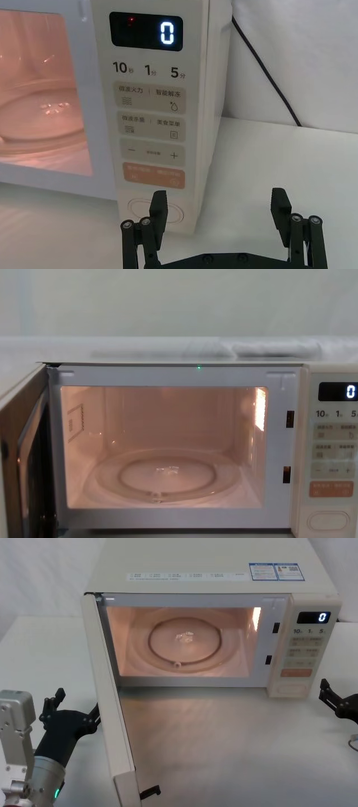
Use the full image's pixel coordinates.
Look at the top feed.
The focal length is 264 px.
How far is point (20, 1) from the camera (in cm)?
18.7
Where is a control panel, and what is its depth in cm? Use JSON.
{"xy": [149, 102], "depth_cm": 20.9}
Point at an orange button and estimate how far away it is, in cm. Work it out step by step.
Pixel: (152, 178)
Opposite edges: (122, 171), (185, 180)
Size in pixels = sqrt((185 - 122)**2 + (180 - 171)**2) = 64 px
Actual size ~ 5.9 cm
Depth = focal length * actual size / size in pixels = 264 * 5.9 / 64 = 24.3 cm
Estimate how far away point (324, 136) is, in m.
0.492
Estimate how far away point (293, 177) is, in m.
0.389
